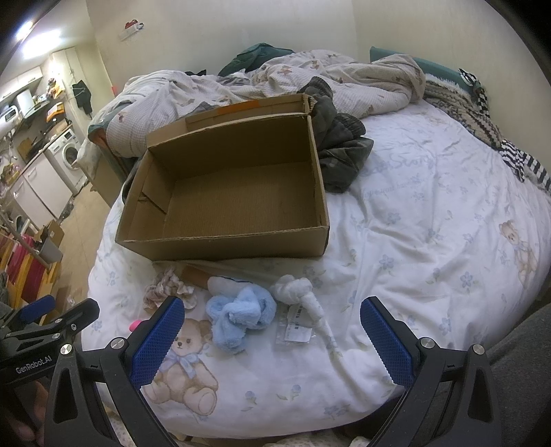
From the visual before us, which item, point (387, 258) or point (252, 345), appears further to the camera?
point (387, 258)

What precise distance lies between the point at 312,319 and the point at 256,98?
2.002 ft

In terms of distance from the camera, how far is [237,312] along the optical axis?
0.19 meters

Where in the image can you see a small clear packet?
(294, 330)

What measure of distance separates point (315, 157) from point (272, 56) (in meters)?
1.46

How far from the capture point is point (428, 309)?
0.654ft

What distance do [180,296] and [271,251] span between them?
13.8 centimetres

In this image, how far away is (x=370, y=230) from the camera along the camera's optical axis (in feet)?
0.98

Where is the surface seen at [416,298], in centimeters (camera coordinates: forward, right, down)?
(21.4, 17.9, 7.6)

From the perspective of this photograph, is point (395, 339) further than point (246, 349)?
No

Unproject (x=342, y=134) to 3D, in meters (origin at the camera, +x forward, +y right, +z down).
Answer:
(0.343, 0.127, -0.191)

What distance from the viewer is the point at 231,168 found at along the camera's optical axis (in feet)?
1.23

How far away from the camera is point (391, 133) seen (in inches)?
18.10

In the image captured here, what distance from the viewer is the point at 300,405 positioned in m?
0.17

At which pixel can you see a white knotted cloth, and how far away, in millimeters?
(300, 289), 212 millimeters

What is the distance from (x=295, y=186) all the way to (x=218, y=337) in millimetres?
257

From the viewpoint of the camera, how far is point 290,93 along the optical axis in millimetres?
448

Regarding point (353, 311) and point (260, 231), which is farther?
point (260, 231)

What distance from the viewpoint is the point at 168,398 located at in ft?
0.60
